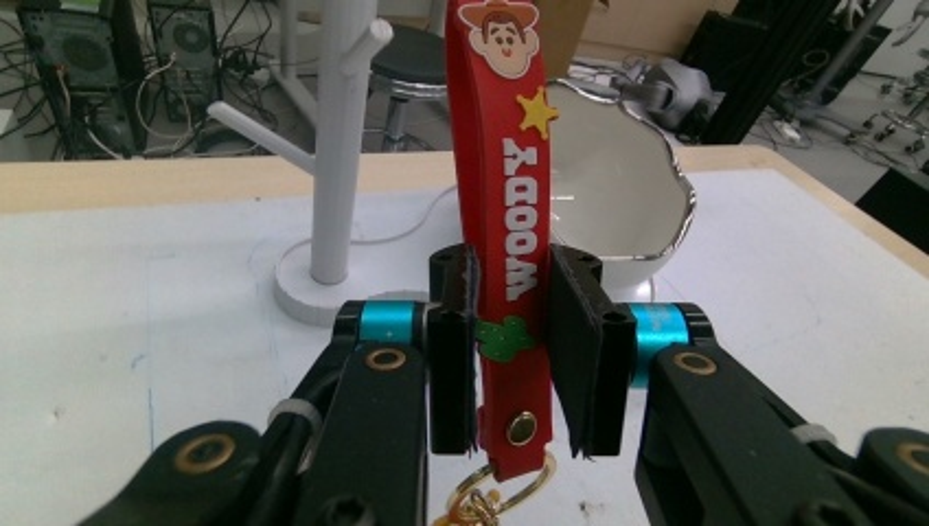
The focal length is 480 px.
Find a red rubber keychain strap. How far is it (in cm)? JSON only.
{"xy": [500, 112], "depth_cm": 9.5}
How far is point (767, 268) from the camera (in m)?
0.413
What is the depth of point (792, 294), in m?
0.392
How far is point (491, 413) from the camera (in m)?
0.108
